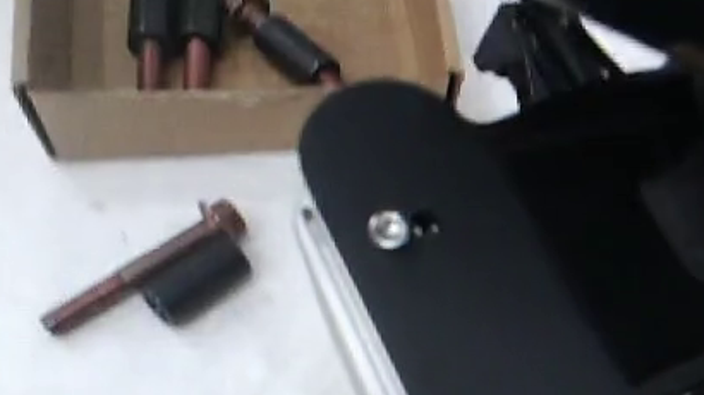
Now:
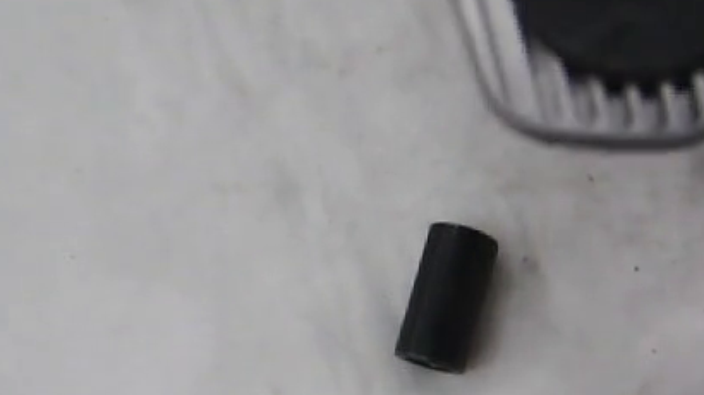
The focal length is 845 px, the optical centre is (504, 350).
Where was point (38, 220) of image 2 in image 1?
out of view
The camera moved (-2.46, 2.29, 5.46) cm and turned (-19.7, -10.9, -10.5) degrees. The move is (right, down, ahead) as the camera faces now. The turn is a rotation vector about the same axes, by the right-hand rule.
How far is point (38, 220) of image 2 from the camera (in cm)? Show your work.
Same point in image 1: out of view, so can't triangulate
Estimated depth ≈ 21.2 cm
